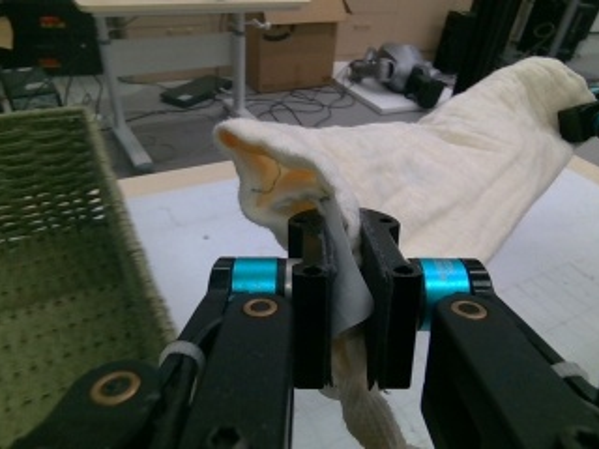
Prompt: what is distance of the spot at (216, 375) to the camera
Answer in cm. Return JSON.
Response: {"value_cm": 5.5}

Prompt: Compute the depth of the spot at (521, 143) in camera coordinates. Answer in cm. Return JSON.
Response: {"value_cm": 23.8}

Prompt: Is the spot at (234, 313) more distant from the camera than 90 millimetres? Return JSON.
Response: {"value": false}

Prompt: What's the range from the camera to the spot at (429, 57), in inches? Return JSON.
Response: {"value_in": 128.1}

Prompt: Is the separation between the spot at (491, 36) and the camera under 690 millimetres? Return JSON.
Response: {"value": false}

